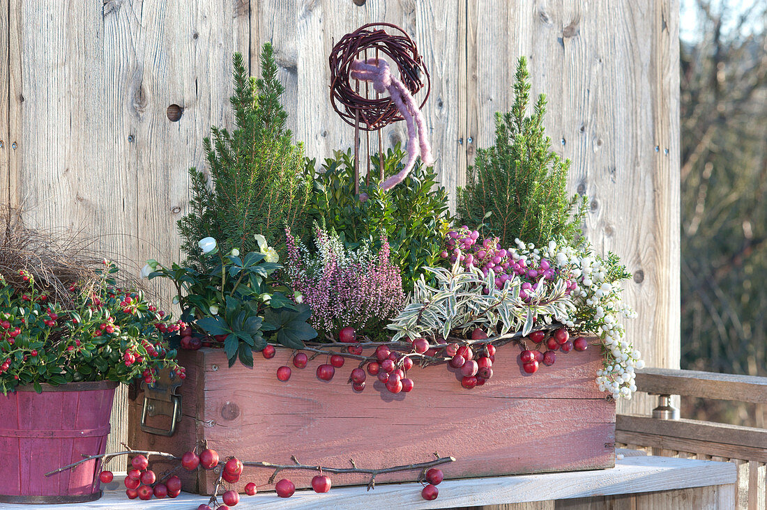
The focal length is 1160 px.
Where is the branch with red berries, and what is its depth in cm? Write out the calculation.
Pixel: (232, 474)
Edges: (45, 474), (441, 474)
Size in pixels = 441 - 45 = 396 px
True size ≈ 49.0 cm
Distance from the camera = focal length × true size / size in pixels = 1160 × 49.0 / 396 = 143.5 cm
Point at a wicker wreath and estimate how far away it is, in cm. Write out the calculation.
Pixel: (394, 54)
Edges: (349, 124), (399, 28)
Size in pixels = √((399 - 349)² + (124 - 28)²) = 108 px
True size ≈ 15.5 cm
Distance from the camera = focal length × true size / size in pixels = 1160 × 15.5 / 108 = 166.5 cm
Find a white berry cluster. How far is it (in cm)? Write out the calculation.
Pixel: (595, 308)
Edges: (552, 241), (635, 389)
Size in pixels = √((635 - 552)² + (389 - 241)²) = 170 px
True size ≈ 24.3 cm
Distance from the camera = focal length × true size / size in pixels = 1160 × 24.3 / 170 = 165.8 cm
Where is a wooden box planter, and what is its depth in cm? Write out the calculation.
Pixel: (385, 418)
Edges: (132, 418), (612, 418)
Size in pixels = 612 - 132 = 480 px
True size ≈ 64.2 cm
Distance from the camera = focal length × true size / size in pixels = 1160 × 64.2 / 480 = 155.2 cm
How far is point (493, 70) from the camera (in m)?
2.109
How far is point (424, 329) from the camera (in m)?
1.530
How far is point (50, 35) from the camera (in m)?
1.725
